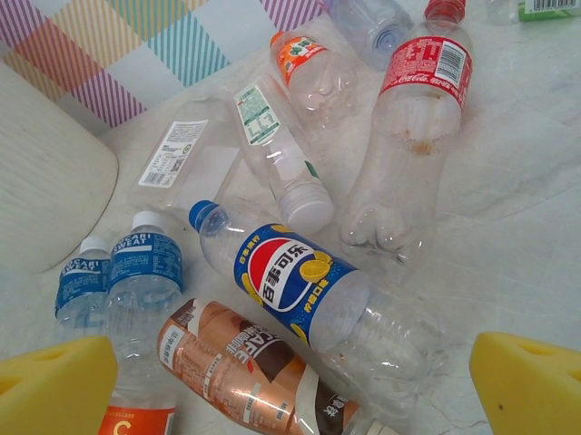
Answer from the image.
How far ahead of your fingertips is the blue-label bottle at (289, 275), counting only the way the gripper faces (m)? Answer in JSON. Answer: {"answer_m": 0.113}
